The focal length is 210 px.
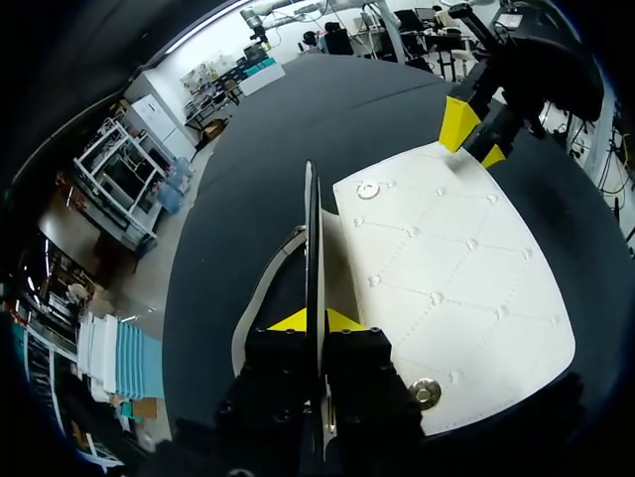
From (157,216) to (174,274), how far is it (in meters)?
3.42

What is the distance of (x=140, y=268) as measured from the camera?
232.2 cm

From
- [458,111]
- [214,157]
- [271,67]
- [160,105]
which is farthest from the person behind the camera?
[160,105]

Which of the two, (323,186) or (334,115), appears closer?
(323,186)

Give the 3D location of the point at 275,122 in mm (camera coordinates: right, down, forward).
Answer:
(-113, -307, 501)

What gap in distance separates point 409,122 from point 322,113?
210 mm

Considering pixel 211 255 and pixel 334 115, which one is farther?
pixel 334 115

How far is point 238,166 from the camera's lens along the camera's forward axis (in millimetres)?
426

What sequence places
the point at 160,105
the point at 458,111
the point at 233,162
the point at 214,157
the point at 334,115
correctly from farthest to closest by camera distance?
the point at 160,105, the point at 214,157, the point at 233,162, the point at 334,115, the point at 458,111

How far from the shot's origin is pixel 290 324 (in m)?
0.10

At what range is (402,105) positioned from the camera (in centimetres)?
31.5

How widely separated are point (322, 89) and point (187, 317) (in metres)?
0.67

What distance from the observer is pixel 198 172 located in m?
3.14

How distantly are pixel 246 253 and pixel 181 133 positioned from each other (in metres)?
5.17

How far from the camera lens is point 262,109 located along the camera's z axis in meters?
0.67

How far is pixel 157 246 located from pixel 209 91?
4028 mm

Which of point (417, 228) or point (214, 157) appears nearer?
point (417, 228)

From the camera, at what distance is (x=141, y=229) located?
2.22 m

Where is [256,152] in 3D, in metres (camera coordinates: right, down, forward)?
(-0.136, -0.187, 0.428)

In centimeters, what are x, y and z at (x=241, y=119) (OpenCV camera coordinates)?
(-30.7, -47.3, 71.8)

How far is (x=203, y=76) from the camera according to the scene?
3553 millimetres

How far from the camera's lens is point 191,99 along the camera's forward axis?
3907 millimetres

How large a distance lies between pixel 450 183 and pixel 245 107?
1.05 metres
